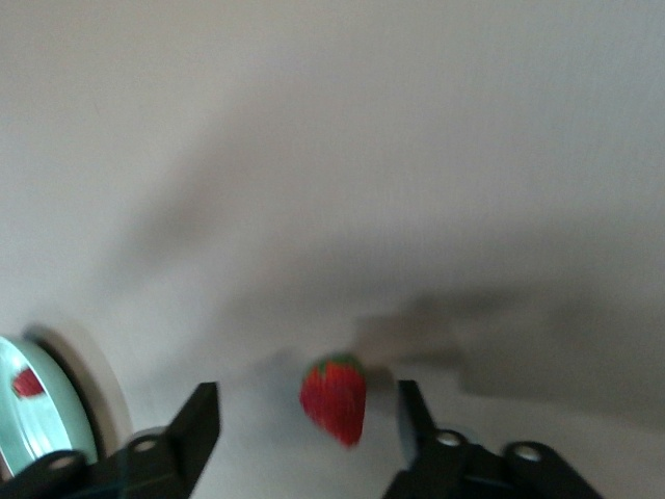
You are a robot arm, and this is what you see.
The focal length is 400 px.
Estimate the camera's range to the strawberry at <334, 400>. Use a full sentence.
Answer:
The depth at the strawberry at <334, 400> is 18.1 cm.
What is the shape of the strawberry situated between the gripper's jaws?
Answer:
It is roughly conical, tapering to a rounded point at its lower end.
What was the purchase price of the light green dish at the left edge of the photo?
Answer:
The price of the dish cannot be determined from the photo.
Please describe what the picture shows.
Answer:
The picture shows a red strawberry lying on a pale surface between two black gripper jaws, with a light green dish holding another red strawberry partly visible at the left edge and soft shadows cast across the surface.
